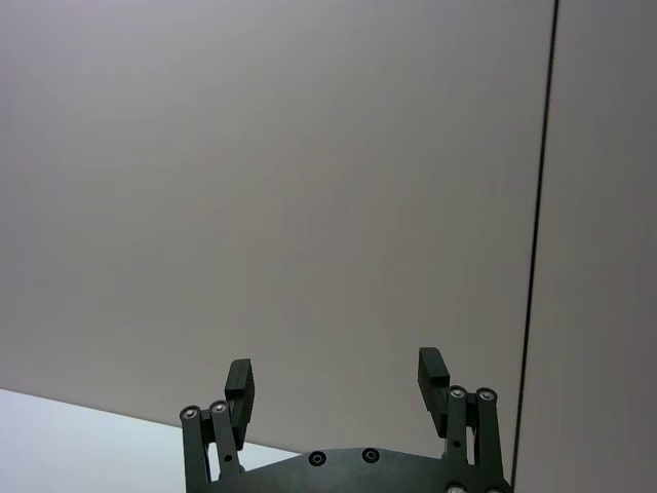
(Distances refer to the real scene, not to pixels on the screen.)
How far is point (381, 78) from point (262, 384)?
0.385 metres

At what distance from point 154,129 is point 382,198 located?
304 millimetres

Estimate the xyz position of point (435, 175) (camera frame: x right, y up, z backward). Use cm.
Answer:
(11.0, 7.3, -40.9)

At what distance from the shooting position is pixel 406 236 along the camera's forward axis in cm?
42.7

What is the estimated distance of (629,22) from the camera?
0.340 meters

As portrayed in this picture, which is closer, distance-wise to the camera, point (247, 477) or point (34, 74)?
point (247, 477)

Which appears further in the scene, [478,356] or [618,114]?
[478,356]

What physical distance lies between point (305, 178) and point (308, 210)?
36mm

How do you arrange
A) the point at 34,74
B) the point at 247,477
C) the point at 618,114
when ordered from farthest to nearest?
the point at 34,74, the point at 618,114, the point at 247,477

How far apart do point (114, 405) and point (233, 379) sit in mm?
553

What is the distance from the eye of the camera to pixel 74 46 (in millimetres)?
527

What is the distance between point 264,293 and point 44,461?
33.3 centimetres

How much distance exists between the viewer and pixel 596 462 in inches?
15.58

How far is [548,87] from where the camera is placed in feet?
1.212

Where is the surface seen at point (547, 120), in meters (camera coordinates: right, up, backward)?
(0.204, 0.117, -0.372)

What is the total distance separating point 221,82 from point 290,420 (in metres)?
0.418

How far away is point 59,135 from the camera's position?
55.5 centimetres

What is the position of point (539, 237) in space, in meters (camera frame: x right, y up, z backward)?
(0.204, 0.009, -0.386)

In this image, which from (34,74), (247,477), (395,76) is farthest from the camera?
(34,74)

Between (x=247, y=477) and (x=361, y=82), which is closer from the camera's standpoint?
(x=247, y=477)

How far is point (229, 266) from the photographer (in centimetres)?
50.1

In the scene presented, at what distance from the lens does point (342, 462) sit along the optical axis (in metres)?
0.103

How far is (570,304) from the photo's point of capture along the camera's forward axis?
0.385 meters
